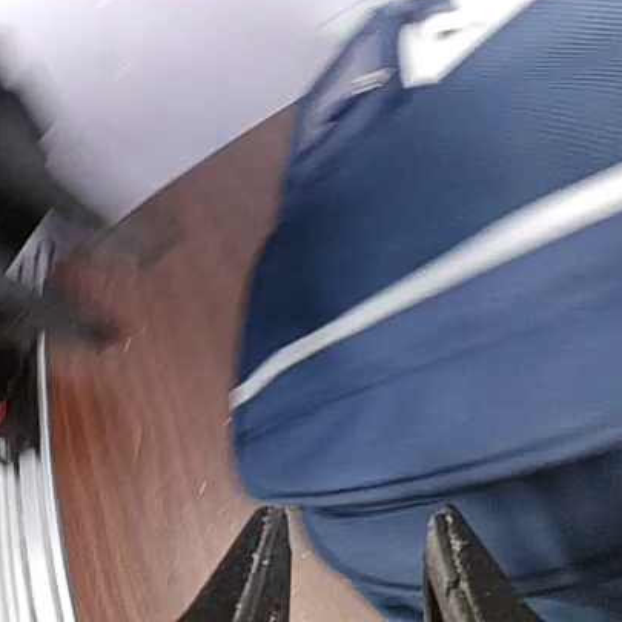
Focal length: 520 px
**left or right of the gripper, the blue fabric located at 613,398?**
Right

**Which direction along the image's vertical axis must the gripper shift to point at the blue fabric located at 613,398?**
Up

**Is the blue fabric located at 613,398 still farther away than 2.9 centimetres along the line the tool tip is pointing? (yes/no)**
No

